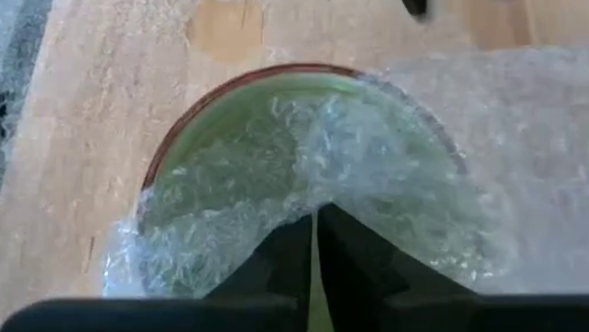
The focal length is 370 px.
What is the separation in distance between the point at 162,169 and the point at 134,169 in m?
0.119

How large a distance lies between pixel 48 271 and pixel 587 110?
0.316 meters

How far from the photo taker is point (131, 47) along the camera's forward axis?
0.234 m

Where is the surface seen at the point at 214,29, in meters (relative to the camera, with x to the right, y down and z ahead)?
(-0.053, -0.089, 0.240)

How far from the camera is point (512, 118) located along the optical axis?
222mm

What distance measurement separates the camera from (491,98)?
0.745 ft

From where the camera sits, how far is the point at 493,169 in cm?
20.8

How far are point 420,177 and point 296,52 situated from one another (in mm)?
156

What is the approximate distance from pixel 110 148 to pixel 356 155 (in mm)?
164

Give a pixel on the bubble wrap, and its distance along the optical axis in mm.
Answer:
[316, 187], 99 mm

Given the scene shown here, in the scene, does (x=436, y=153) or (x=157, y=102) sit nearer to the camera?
(x=436, y=153)

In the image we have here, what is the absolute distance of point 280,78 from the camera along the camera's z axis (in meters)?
0.109

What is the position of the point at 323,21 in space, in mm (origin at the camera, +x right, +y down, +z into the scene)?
(19, -95, 244)

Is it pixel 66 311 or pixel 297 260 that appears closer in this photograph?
pixel 66 311

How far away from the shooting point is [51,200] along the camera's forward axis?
0.200 meters

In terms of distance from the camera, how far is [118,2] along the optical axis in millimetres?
245

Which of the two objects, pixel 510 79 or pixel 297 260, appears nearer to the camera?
pixel 297 260

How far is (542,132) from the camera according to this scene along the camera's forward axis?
8.62 inches
